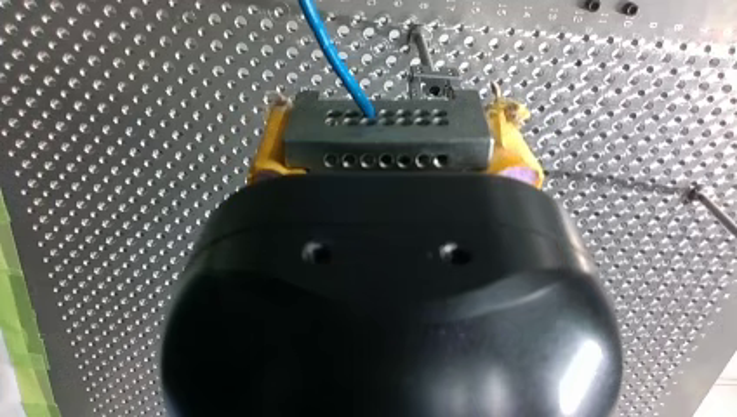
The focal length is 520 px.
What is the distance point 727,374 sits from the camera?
651mm

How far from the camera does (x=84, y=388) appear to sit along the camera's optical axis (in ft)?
2.106

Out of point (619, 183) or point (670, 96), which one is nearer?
point (670, 96)

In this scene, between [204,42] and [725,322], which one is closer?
[204,42]

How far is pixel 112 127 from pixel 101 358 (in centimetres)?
30.5

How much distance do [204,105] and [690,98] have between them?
41.3cm

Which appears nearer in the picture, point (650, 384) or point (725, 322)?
point (725, 322)

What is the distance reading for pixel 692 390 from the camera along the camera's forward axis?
2.119ft

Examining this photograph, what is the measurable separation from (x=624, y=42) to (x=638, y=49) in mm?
14

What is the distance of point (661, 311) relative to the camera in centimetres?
57.6

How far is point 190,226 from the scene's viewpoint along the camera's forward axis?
51.3cm

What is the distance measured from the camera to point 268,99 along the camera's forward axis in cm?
44.2

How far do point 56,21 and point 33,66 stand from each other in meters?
0.047

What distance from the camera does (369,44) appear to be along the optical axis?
1.371 ft

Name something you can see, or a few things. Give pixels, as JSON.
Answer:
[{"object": "grey connector block", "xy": [383, 145]}, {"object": "blue cable", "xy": [336, 52]}]

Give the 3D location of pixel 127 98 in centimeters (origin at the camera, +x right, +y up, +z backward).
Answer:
(-20.2, 9.7, -44.1)

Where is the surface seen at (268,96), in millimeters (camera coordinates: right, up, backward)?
(-84, 99, -441)

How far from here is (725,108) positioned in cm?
44.8
